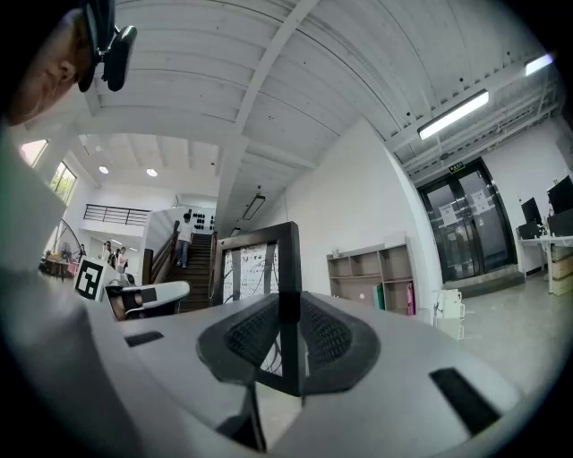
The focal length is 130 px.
Judging by depth only, is point column 303, row 246 nearer to the viewer than point column 264, row 223?
=> yes
I want to know how far point column 264, row 274 is from the camera. Use a full sentence.
=> Along the camera's viewing axis, point column 264, row 274 is 0.12 m out.
From where this photo was taken, how far away is point column 332, row 247? Use a full sentence.
=> Point column 332, row 247 has a depth from the camera of 1.59 m.
